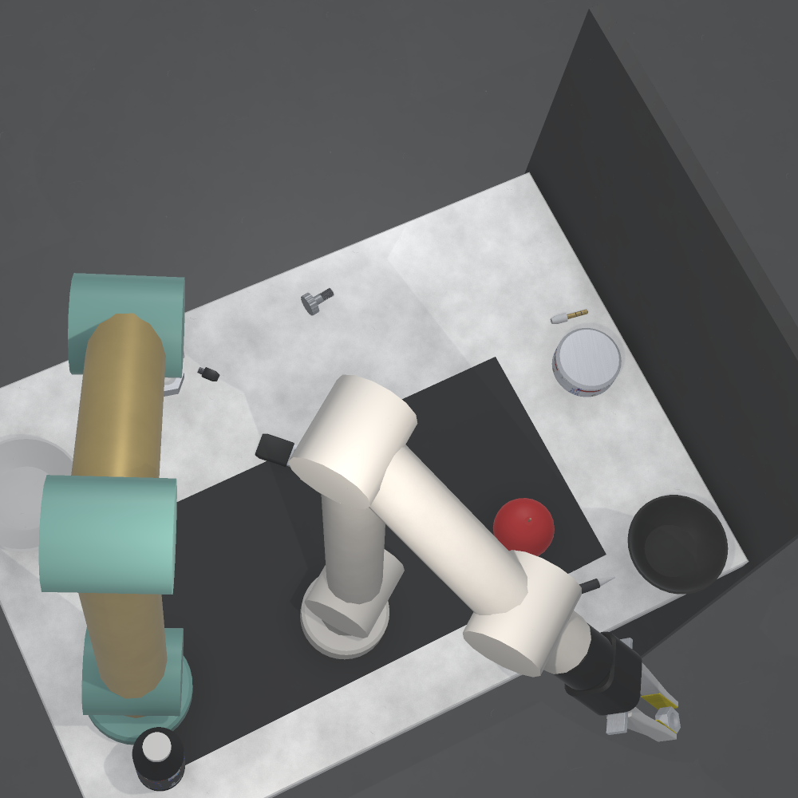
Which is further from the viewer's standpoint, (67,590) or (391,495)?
(391,495)

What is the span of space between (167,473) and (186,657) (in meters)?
0.229

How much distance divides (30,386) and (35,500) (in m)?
0.149

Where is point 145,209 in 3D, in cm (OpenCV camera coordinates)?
(-44.7, -33.5, 294.0)

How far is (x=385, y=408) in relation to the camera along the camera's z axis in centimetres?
141.6

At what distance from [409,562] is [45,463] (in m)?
0.460

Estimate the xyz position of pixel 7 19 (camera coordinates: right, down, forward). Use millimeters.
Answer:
(-714, -692, 3037)

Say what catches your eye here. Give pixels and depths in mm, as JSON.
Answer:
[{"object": "can", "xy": [586, 362], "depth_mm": 2120}, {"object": "nut", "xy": [669, 717], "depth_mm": 1693}]

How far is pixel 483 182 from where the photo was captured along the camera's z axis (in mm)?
3031

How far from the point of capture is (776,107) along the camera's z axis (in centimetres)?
315.3

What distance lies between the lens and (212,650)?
6.495 feet

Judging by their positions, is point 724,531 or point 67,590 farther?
point 724,531

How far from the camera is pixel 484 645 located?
151.9 cm

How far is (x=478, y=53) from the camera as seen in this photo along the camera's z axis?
3121 mm

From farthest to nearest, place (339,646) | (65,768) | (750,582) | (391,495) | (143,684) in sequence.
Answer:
1. (750,582)
2. (65,768)
3. (339,646)
4. (143,684)
5. (391,495)

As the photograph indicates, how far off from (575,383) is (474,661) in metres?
0.376

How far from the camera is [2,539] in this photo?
198.1 centimetres

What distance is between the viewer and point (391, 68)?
309.0 cm
